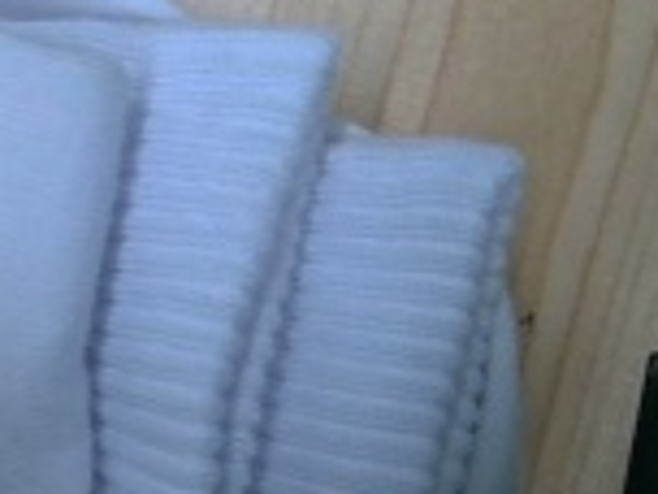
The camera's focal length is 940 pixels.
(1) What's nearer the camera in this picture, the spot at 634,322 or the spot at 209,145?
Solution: the spot at 209,145
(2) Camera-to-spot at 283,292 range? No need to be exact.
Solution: 10 cm
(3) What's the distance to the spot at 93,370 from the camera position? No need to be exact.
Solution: 10 cm
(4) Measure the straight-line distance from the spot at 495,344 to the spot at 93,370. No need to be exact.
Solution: 4 cm
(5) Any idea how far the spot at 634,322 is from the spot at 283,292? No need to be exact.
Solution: 5 cm
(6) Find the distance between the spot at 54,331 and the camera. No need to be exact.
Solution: 10 cm
